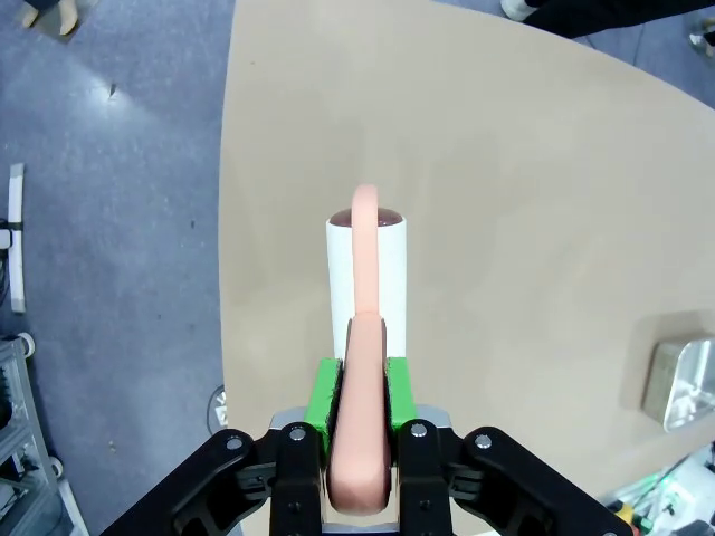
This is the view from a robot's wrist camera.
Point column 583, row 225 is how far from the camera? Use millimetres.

395 millimetres

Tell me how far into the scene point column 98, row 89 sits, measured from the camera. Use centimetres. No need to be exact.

100 centimetres

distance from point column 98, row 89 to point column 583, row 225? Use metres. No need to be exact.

1.33 metres

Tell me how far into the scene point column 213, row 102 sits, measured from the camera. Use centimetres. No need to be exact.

108 centimetres

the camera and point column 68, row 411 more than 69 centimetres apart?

yes

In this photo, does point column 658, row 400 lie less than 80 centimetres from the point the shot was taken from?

yes

